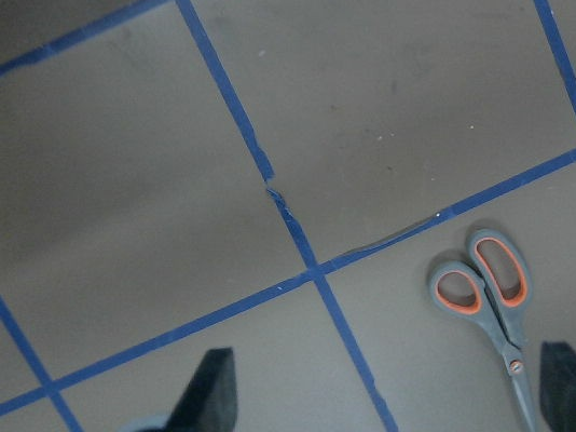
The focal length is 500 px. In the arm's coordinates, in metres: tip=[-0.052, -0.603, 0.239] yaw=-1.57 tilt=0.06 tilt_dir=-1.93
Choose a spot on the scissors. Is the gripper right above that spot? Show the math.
Scissors: at (490, 296)
Where the gripper would land: (347, 211)
Error right in the image ≈ 0.113 m
Error up in the image ≈ -0.074 m
Image right, in the arm's axes = (cos(yaw), sin(yaw)) = (cos(-1.57), sin(-1.57)) = (0.001, -1.000)
Image up, in the arm's axes = (-sin(yaw), cos(yaw)) = (1.000, 0.001)
Move = error right * image right + error up * image up = 0.113 * (0.001, -1.000) + (-0.074) * (1.000, 0.001) = (-0.074, -0.113) m
Goal = tip + move = (-0.052, -0.603) + (-0.074, -0.113) = (-0.126, -0.716) m
Distance to move = sqrt((-0.074)^2 + (-0.113)^2) = 0.135 m
Lined up (within 0.02 m)? 0.135 >= 0.02, so no
